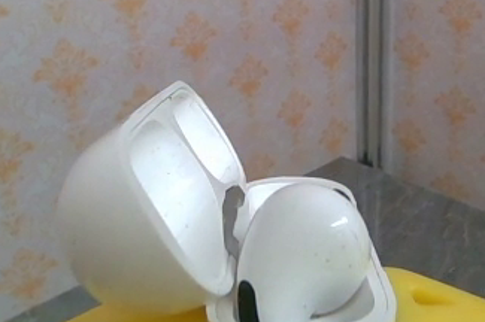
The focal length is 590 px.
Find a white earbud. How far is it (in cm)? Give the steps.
Pixel: (305, 249)
Endpoints: (239, 257), (369, 257)
Size in pixels = 369 - 239 = 130 px
Physical size: about 1.5 cm
Depth = focal length * physical size / size in pixels = 590 * 1.5 / 130 = 6.8 cm
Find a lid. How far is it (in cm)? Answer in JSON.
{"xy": [145, 190], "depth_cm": 5.9}
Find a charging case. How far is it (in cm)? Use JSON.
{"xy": [139, 219], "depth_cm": 5.8}
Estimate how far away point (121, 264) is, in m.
0.060
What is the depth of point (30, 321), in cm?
54.2
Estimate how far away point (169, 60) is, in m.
0.615
